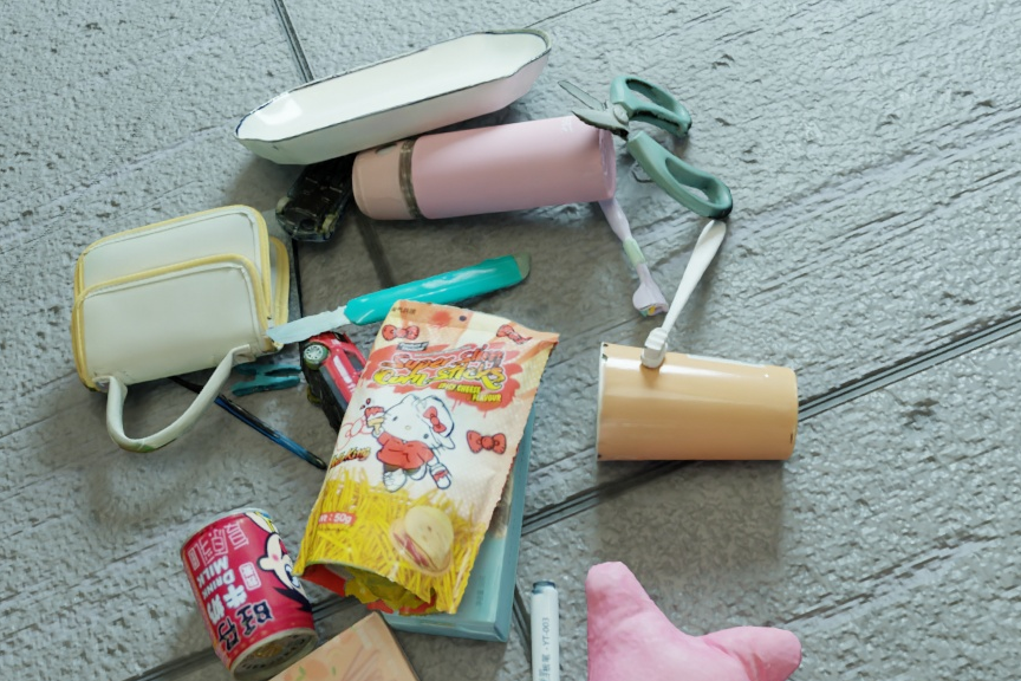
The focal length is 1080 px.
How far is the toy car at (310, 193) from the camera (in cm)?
88.0
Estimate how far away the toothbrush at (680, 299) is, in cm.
73.9
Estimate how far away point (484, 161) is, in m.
0.805
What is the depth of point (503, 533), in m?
0.690
